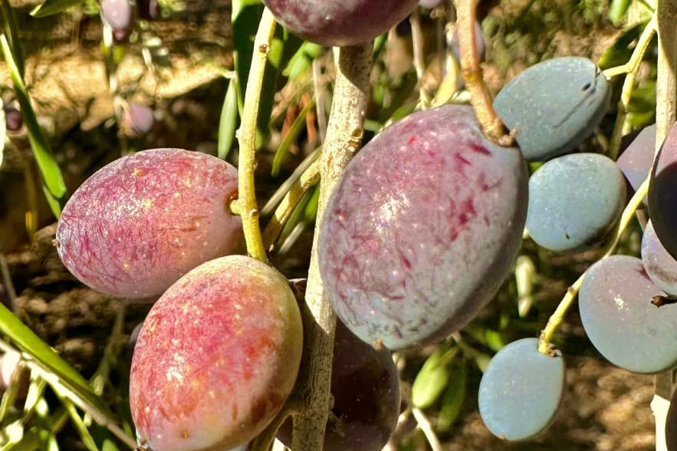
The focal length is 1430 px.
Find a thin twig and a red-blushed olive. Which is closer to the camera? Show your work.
Thin twig: pixel (315, 399), depth ≈ 16.8 cm
Red-blushed olive: pixel (422, 228), depth ≈ 14.7 cm
Comparison: 14.7 < 16.8
Closer: red-blushed olive
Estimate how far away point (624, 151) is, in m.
0.247
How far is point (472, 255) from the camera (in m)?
0.147
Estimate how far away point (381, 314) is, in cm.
15.0
